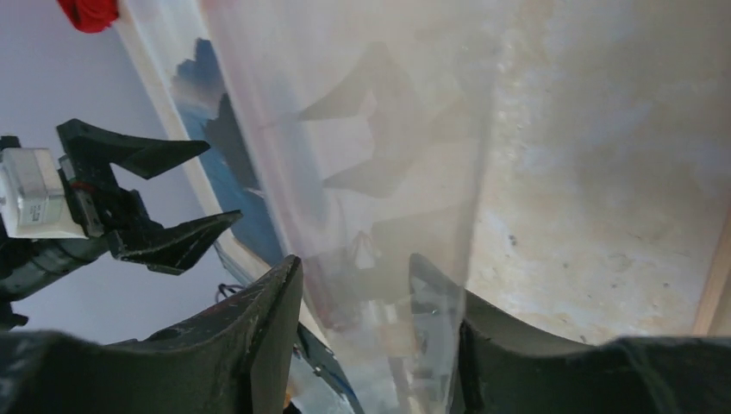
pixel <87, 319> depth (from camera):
30.1in
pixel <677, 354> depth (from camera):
1.3in
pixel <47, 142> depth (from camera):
25.7in
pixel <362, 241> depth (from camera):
11.8in
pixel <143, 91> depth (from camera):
28.5in
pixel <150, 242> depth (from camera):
12.1in
